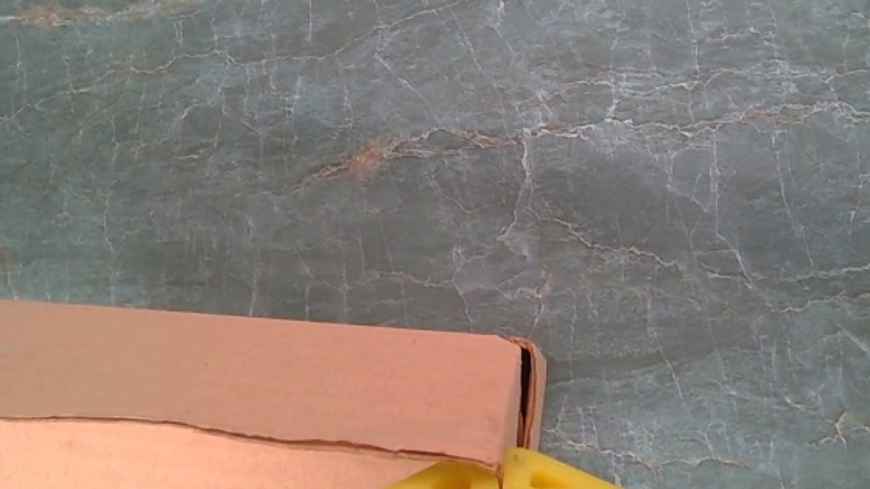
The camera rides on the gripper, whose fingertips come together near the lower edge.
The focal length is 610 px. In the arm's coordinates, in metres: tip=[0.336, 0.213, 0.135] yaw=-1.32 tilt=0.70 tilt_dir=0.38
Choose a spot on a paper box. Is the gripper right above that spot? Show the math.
Paper box: pixel (203, 425)
Where the gripper would land: (543, 435)
Gap right in the picture ~ -0.051 m
Gap up in the picture ~ 0.007 m
Picture right, in the arm's axes = (cos(yaw), sin(yaw)) = (cos(-1.32), sin(-1.32)) = (0.248, -0.969)
Picture up, in the arm's axes = (-sin(yaw), cos(yaw)) = (0.969, 0.248)
Move = gap right * picture right + gap up * picture up = -0.051 * (0.248, -0.969) + 0.007 * (0.969, 0.248) = (-0.006, 0.051) m
Target = tip + move = (0.336, 0.213) + (-0.006, 0.051) = (0.330, 0.264) m
Distance to move = sqrt((-0.006)**2 + 0.051**2) = 0.051 m
Lined up (within 0.02 m)? 0.051 >= 0.02, so no
